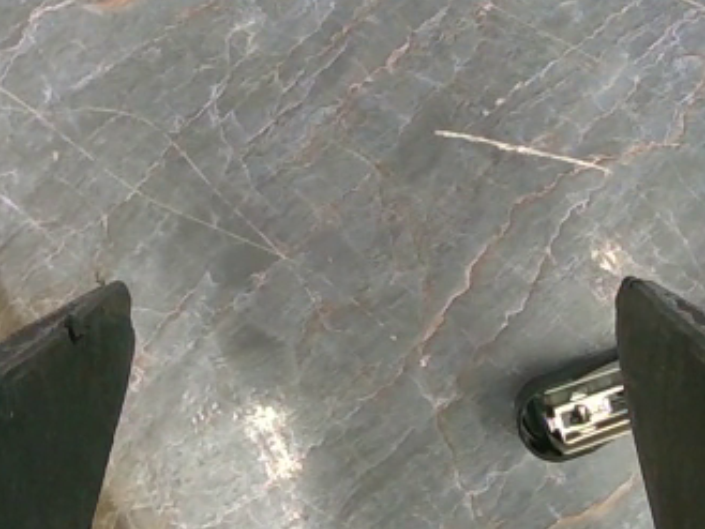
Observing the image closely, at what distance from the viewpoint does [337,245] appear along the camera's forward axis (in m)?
0.317

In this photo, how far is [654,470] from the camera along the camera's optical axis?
0.130m

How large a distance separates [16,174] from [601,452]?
0.242 m

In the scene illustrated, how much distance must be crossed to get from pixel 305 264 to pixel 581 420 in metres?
0.113

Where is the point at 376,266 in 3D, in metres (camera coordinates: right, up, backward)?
(0.009, 0.000, -0.317)

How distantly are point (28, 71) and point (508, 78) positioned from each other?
0.601 ft

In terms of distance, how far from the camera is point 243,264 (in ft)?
1.039

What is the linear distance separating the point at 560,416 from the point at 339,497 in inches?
3.40

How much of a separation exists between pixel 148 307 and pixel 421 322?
0.331ft

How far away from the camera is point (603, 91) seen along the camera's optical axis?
0.321 m

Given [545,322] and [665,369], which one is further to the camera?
[545,322]

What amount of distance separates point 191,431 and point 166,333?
0.037m

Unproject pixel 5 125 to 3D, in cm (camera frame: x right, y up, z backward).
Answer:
(-13.0, 5.3, -31.6)

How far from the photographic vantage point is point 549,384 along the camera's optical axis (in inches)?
11.75

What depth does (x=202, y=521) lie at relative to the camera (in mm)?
314

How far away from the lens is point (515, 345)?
1.041ft

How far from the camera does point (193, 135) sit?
1.042ft

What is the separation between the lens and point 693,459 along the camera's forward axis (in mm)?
113

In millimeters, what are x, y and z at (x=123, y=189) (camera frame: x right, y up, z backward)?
(-86, 28, -316)
